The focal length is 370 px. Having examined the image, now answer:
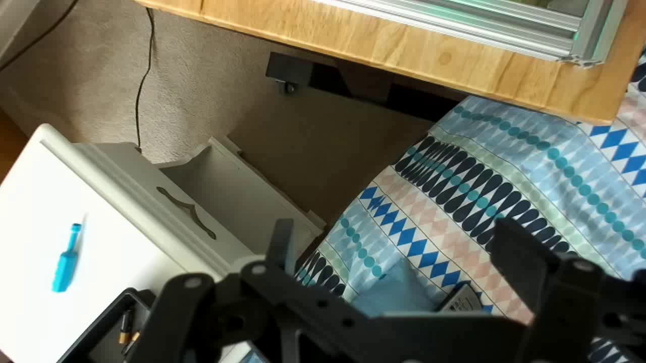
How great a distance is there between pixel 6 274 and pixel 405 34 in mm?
673

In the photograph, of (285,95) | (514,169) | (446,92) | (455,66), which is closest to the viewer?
(455,66)

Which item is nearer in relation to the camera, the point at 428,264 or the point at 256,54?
the point at 428,264

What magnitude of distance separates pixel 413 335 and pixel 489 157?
0.54m

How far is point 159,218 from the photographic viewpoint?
553 millimetres

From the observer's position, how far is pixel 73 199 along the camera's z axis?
541 mm

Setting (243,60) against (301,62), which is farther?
(243,60)

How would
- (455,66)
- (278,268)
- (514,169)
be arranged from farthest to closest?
(514,169)
(455,66)
(278,268)

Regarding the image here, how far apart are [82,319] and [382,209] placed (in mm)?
493

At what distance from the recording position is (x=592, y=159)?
0.52 m

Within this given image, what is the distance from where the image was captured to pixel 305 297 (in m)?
0.09

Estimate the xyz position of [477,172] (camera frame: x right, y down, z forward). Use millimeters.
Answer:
(231, -17, 567)

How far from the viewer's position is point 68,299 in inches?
21.92

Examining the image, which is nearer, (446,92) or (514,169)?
(514,169)

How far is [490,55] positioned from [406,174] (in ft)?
0.91

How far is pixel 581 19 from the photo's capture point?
37.7cm

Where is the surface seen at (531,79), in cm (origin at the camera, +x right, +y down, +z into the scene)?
(23.4, -11.9, 42.3)

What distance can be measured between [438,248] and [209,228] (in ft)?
1.27

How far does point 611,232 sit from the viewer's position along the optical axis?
20.91 inches

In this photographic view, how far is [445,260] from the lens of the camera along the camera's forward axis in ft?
1.82

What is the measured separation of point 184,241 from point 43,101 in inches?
44.81

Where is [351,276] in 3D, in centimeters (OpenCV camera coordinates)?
(4.0, 14.7, 58.7)

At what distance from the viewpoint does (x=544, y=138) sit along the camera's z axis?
0.54 meters
